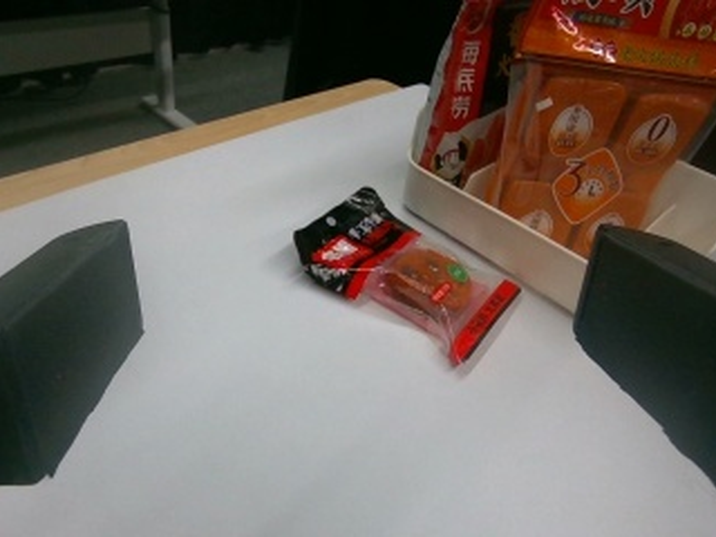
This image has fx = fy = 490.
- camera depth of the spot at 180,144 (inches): 19.4
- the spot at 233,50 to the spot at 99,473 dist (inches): 104.6
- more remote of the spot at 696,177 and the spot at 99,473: spot at 696,177
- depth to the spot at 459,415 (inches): 11.5
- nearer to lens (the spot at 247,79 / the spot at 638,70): spot at 638,70
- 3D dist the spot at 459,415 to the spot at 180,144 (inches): 15.1
